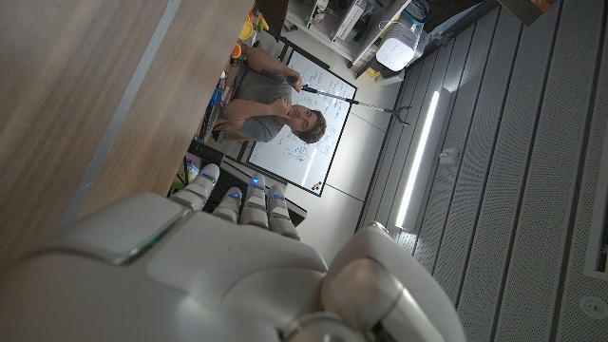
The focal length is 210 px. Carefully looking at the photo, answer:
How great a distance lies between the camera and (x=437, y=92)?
1.499 metres

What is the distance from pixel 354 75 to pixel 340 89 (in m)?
0.319

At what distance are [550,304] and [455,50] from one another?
1636 mm

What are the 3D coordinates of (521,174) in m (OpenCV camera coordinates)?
(0.935, -0.017, 0.924)

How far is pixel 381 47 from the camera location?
1676mm

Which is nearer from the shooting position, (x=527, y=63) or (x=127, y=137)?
(x=127, y=137)

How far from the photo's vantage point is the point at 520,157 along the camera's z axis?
0.951 metres

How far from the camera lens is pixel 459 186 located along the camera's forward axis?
3.909ft

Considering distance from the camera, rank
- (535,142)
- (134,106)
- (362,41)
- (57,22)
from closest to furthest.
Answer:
(57,22)
(134,106)
(535,142)
(362,41)

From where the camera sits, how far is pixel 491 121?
1.147 metres

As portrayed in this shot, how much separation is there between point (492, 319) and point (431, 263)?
353 millimetres

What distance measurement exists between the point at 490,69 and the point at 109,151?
177.2cm

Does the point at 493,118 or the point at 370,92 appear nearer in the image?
the point at 493,118

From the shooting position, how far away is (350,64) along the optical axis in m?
2.228

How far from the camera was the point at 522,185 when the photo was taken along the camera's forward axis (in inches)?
35.68

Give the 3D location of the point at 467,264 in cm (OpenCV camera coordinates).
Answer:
(75.9, 37.7, 99.9)

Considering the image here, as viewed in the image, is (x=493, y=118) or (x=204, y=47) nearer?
(x=204, y=47)

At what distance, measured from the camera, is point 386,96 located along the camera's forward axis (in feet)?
7.395

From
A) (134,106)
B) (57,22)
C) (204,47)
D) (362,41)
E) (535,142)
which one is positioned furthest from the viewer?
(362,41)

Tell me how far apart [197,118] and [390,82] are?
7.239ft

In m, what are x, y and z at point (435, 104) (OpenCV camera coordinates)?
(0.897, -0.477, 1.480)

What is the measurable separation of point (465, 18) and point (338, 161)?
140.6 cm

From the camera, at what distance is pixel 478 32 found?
1471mm
